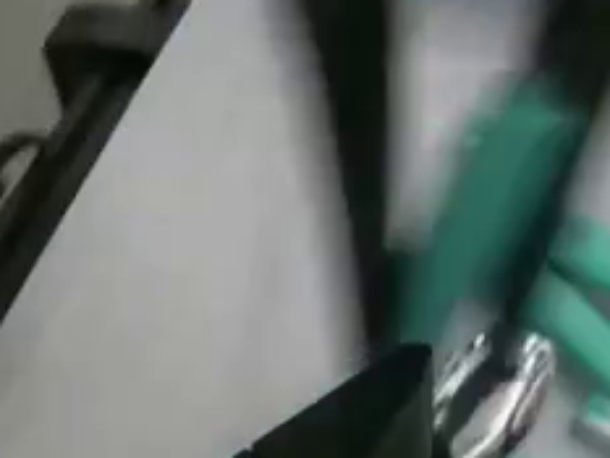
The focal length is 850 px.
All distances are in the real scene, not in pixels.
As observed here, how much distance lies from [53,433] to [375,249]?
174mm

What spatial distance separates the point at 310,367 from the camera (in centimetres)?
27.3

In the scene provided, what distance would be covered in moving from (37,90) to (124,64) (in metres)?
0.03

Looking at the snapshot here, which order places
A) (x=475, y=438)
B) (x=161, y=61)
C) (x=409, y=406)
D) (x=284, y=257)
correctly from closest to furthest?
(x=409, y=406)
(x=475, y=438)
(x=284, y=257)
(x=161, y=61)

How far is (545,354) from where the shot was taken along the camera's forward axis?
0.26 m

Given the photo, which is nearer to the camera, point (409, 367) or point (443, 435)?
point (409, 367)

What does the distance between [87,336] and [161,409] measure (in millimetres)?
33

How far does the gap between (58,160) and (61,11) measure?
8.8 cm

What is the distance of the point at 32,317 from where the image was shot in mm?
281

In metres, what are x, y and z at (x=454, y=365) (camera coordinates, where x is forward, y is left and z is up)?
(0.261, -0.047, -0.042)

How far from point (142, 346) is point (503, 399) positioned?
0.11 m

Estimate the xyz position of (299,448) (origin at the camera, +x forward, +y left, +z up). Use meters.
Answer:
(0.076, 0.000, -0.019)

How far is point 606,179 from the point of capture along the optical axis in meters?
0.33

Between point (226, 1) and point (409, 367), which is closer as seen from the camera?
point (409, 367)

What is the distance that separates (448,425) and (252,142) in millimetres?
135

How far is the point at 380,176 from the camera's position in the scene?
0.11m

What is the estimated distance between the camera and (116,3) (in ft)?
1.27

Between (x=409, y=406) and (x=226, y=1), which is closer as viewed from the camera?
(x=409, y=406)

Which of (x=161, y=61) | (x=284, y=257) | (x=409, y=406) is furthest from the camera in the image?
(x=161, y=61)

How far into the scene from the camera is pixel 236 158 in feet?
1.06

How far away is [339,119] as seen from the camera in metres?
0.11

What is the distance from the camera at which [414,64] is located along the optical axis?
14.26 inches

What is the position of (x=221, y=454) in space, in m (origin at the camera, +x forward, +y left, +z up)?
(0.256, 0.022, -0.065)
